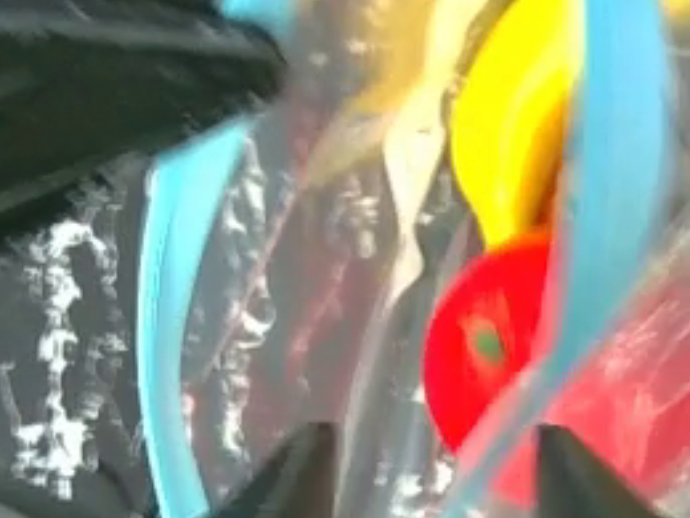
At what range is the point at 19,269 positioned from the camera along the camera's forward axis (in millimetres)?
620

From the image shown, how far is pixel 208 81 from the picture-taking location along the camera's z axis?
0.513 ft

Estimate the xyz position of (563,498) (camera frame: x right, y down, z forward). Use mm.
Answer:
(26, 28, 121)

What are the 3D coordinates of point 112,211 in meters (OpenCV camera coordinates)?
(-0.122, -0.025, 0.567)

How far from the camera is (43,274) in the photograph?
0.605m

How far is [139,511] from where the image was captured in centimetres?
56.6

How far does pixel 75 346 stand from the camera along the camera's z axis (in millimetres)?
592

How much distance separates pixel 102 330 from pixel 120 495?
90 millimetres

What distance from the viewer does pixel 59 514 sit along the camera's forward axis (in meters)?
0.610

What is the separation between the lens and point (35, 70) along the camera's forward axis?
14.4 centimetres

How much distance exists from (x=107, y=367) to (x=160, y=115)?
436mm

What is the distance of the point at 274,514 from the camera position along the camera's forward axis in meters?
0.107
